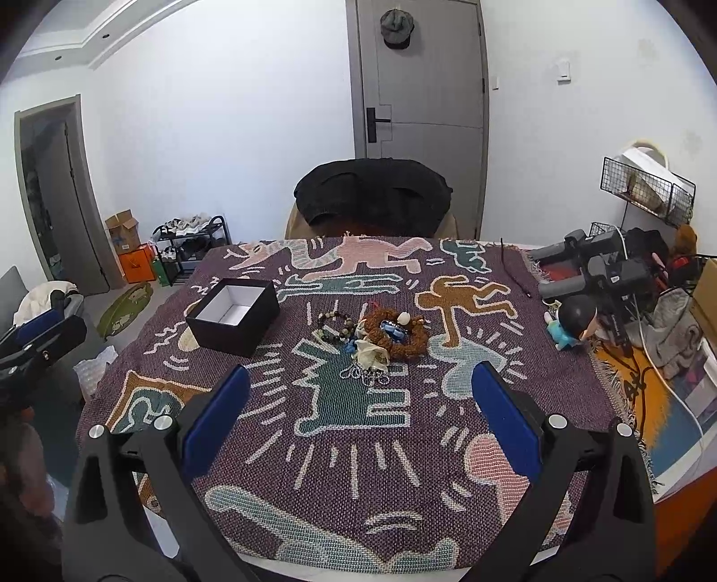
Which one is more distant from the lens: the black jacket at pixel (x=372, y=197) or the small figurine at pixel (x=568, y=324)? black jacket
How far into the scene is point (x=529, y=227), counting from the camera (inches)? 45.9
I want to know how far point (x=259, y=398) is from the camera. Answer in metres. 0.305
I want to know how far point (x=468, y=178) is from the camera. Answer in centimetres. 168.6
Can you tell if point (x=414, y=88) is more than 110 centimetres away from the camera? yes
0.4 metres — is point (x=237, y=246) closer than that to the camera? no
